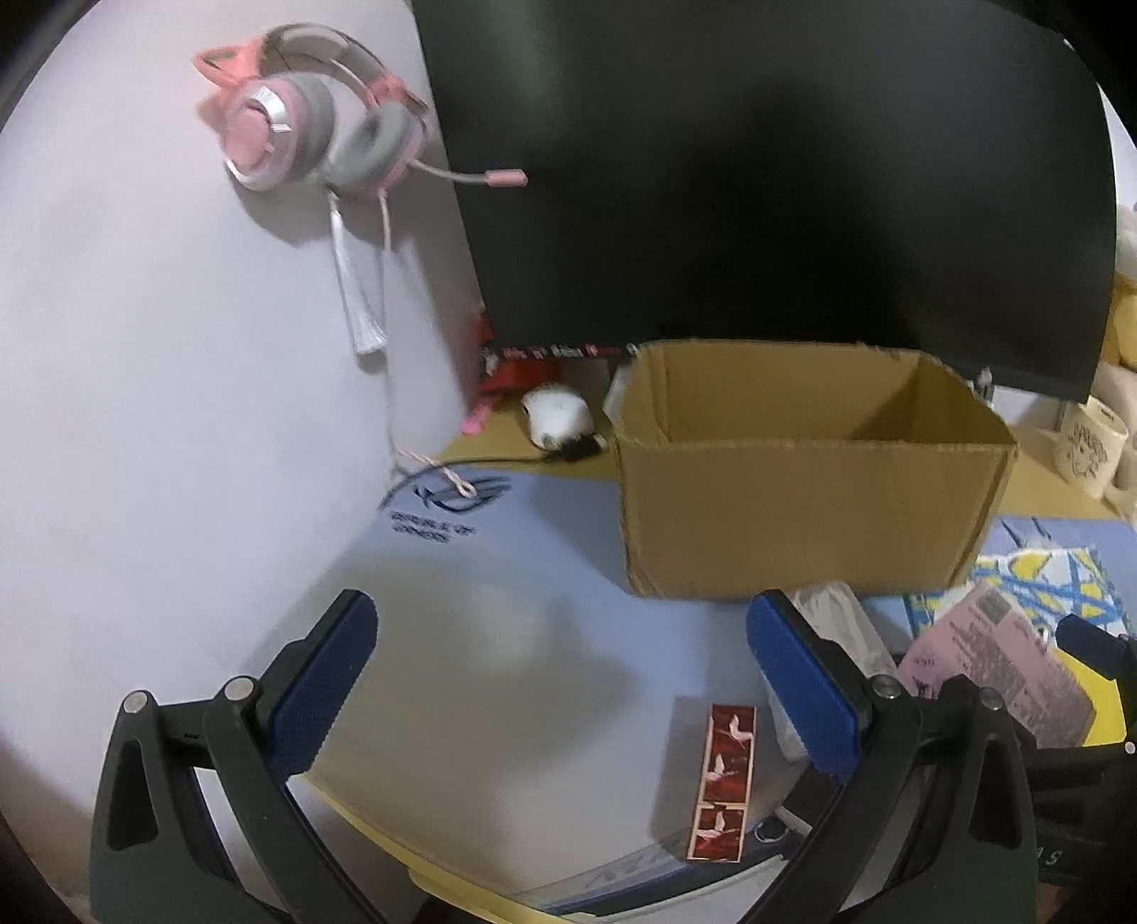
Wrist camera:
If the pink cat-ear headset is the target, which direction of camera turn would worsen the aim, left or right?
Answer:
right
Is the claim 'the white mouse is nearer the camera than the pink cat-ear headset' true?
Answer:
no
After a left-right mirror of this image, would the cardboard box at column 787, row 466 sit in the right or left half?
Answer:
left
Of the white mouse and the pink cat-ear headset, is the white mouse the one that isn't nearer the camera?
Answer:
yes
If a tool must reach the white mouse from the side facing the pink cat-ear headset, is that left or right, from the camera's view?
Answer:
left
If every pixel's x were replaced by width minus x, which side would the cardboard box at column 787, row 466 land on, right or left?
Answer:
left
